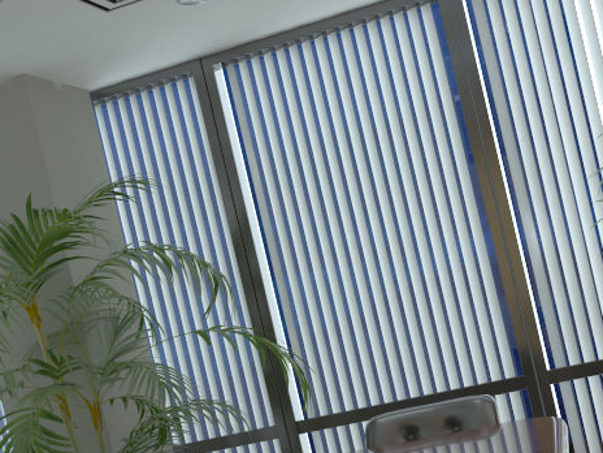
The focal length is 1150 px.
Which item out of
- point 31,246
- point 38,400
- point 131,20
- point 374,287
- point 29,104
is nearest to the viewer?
point 38,400

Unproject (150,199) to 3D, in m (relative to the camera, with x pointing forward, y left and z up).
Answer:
(7.25, 0.95, 0.16)

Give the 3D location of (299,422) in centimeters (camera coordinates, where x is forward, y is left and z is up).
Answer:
(684, 1, -118)

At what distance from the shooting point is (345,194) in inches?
269

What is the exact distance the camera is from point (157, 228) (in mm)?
7237

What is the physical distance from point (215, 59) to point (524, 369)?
2.58 metres

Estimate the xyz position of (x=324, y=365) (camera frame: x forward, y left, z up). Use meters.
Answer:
(6.90, -0.14, -0.84)

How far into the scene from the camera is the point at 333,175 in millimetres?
6897

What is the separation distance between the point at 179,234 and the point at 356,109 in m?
1.33

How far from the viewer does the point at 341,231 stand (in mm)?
6914

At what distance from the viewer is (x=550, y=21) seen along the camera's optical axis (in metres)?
6.59

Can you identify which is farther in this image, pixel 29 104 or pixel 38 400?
pixel 29 104

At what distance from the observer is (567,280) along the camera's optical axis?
6524mm

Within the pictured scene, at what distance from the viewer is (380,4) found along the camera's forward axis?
6696 millimetres

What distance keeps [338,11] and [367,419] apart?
2371 mm

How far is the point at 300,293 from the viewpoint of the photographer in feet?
22.9

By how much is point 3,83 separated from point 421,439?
10.1 feet

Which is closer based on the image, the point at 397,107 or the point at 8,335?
the point at 8,335

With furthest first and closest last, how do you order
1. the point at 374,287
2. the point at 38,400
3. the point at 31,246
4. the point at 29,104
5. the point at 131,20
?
the point at 374,287 → the point at 29,104 → the point at 131,20 → the point at 31,246 → the point at 38,400

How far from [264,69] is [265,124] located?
327 mm

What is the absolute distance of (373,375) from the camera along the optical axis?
6854mm

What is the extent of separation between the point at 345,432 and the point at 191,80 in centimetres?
235

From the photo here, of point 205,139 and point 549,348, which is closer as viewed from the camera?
point 549,348
